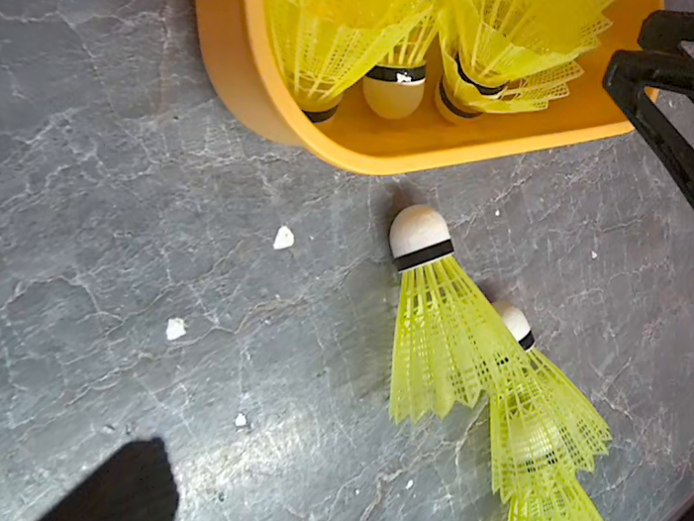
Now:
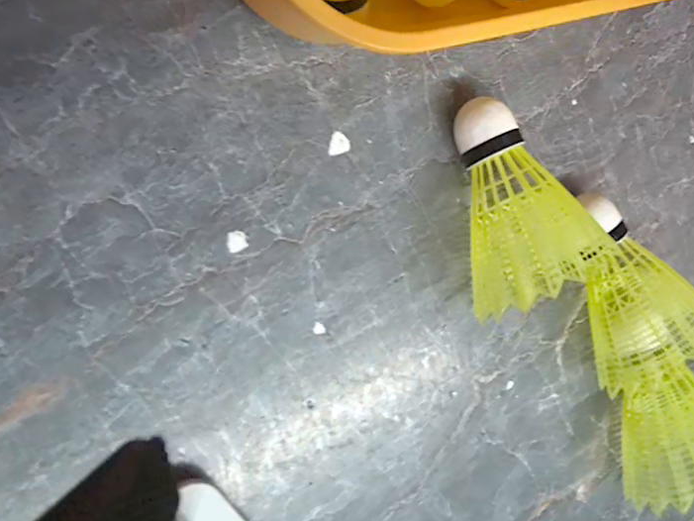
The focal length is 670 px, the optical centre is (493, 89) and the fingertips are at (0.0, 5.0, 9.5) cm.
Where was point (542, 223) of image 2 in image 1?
[460, 329]
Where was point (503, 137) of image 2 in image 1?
[436, 246]
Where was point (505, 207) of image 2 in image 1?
[429, 312]
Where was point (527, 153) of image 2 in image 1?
[455, 262]
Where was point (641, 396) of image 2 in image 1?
[529, 501]
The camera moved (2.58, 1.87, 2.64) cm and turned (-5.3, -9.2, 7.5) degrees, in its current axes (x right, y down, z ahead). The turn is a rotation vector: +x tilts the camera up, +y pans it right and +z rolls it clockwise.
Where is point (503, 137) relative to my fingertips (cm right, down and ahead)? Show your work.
Match in image 1: (436, 246)
Lens distortion: small
Corrected for the turn = (436, 246) rotated by (5.3, 9.2, -7.5) degrees = (560, 181)
Parallax in x = 560 - 503 = 57 px
Pixels from centre = 560 - 493 = 67 px
Depth = (focal length * move right - pixels from centre * move ahead) / parallax = (670 * 2.58 - 67 * 2.64) / 57 = (1728.6 - 176.88) / 57 = 1551.72 / 57 = 27.2 cm
Right of the camera = (x - centre x) * depth / focal length = (503 - 493) * 27.2 / 670 = 0.4 cm
Down from the camera = (y - centre y) * depth / focal length = (137 - 89) * 27.2 / 670 = 1.9 cm
Offset = (right, down, depth) - fingertips = (0.4, 1.9, 27.2) - (0.0, 5.0, 9.5) = (0.4, -3.1, 17.7) cm
Is that point where the fingertips would close? no
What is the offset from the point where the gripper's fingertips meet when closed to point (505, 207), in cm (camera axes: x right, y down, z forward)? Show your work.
Match in image 1: (429, 312)
Lens distortion: small
Corrected for the turn = (429, 312) rotated by (5.3, 9.2, -7.5) degrees = (562, 245)
Parallax in x = 562 - 505 = 57 px
Pixels from centre = 562 - 493 = 69 px
Depth = (focal length * move right - pixels from centre * move ahead) / parallax = (670 * 2.58 - 69 * 2.64) / 57 = (1728.6 - 182.16) / 57 = 1546.44 / 57 = 27.1 cm
Right of the camera ≈ 0.5 cm
Down from the camera ≈ 4.5 cm
Offset = (right, down, depth) - fingertips = (0.5, 4.5, 27.1) - (0.0, 5.0, 9.5) = (0.5, -0.5, 17.6) cm
Is that point where the fingertips would close? no
